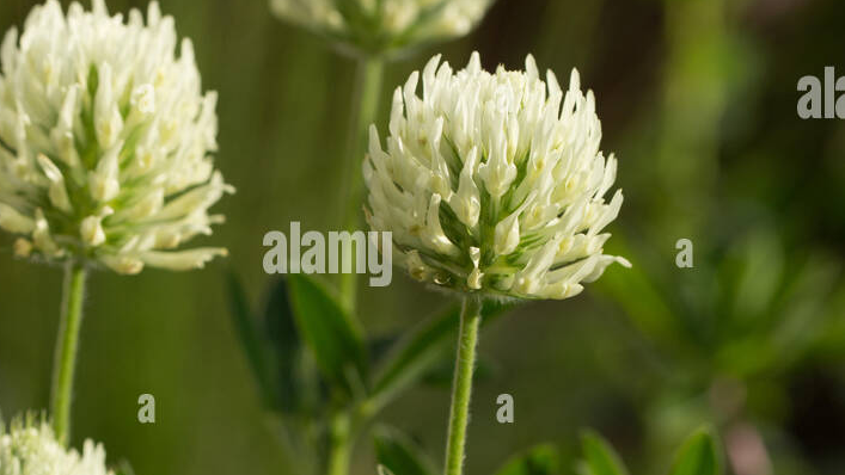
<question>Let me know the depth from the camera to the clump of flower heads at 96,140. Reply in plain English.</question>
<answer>Looks like 280 millimetres.</answer>
